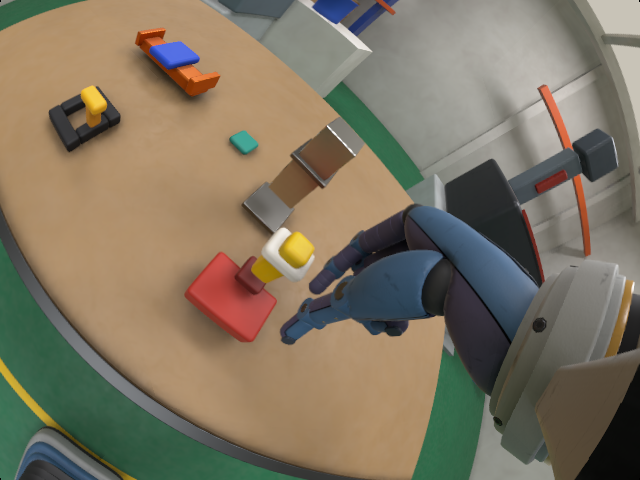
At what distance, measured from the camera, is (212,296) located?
0.819ft

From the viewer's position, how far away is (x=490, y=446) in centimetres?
193.2

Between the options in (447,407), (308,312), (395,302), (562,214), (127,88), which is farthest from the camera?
(562,214)

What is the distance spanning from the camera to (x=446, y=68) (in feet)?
8.189

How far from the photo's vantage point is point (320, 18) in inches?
57.30

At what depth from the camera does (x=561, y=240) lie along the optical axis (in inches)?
122.46

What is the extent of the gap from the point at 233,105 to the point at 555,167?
2536 mm

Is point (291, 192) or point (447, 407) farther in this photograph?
point (447, 407)

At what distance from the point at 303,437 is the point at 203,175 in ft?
1.508

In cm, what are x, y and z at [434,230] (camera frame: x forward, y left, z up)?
(9.5, -4.9, 0.4)

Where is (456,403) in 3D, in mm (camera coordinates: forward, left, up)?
(2030, -1592, -1907)

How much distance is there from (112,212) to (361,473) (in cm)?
62.4

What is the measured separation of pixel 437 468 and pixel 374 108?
4.857 metres

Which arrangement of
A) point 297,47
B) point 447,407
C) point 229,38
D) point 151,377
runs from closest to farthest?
point 151,377
point 229,38
point 297,47
point 447,407

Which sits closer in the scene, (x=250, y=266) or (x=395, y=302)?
(x=395, y=302)

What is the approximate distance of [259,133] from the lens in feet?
1.585

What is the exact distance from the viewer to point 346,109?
2810mm

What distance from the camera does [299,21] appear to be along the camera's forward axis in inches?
59.87

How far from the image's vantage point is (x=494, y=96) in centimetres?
242.0

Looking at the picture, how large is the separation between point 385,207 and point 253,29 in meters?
2.110

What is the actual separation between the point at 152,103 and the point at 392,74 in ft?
12.031

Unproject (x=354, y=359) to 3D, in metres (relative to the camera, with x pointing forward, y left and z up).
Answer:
(0.418, -0.066, -0.229)

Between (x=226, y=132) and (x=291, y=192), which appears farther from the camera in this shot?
(x=226, y=132)
